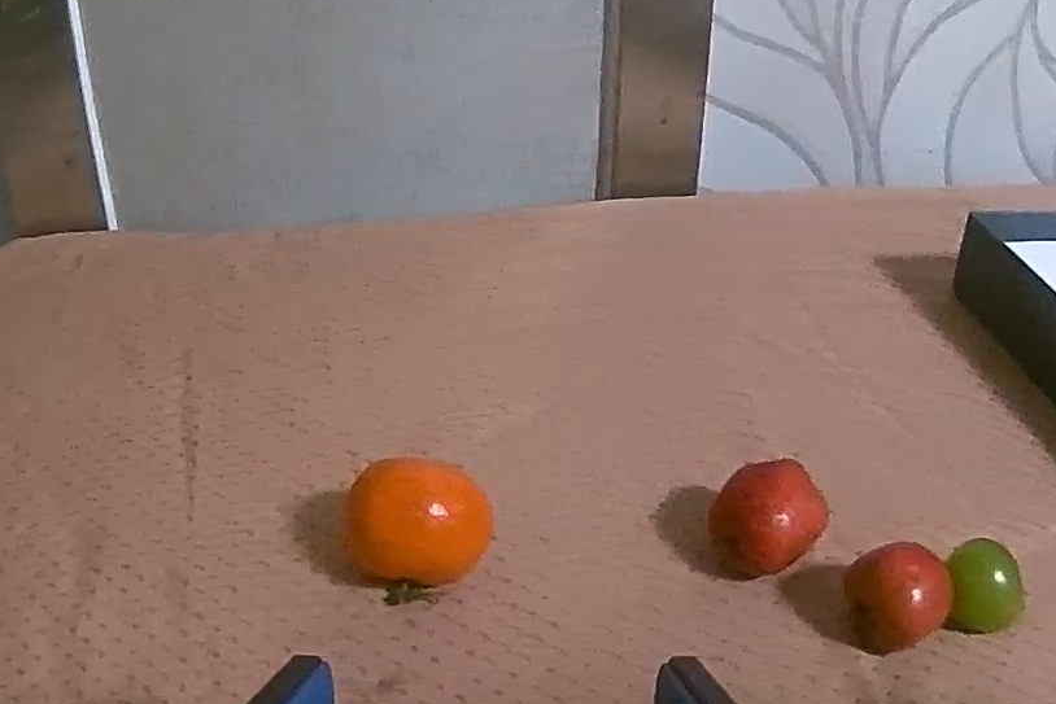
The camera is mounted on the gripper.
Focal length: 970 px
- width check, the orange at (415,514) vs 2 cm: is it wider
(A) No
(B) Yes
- (B) Yes
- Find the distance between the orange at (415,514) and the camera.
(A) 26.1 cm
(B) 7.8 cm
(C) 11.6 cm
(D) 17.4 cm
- (A) 26.1 cm
